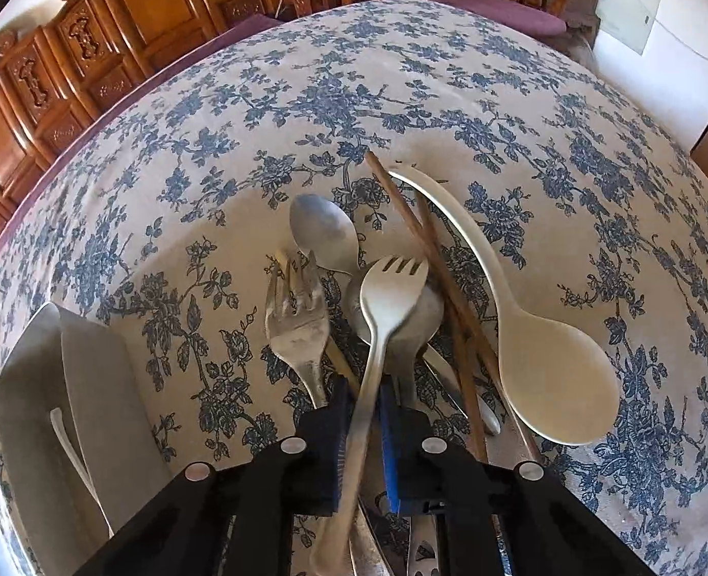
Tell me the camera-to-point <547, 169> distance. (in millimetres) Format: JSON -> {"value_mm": 168}
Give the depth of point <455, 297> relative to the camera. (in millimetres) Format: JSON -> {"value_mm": 136}
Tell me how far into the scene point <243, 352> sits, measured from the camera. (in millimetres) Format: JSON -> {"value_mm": 142}
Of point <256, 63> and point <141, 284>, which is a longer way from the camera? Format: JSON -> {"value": "point <256, 63>"}
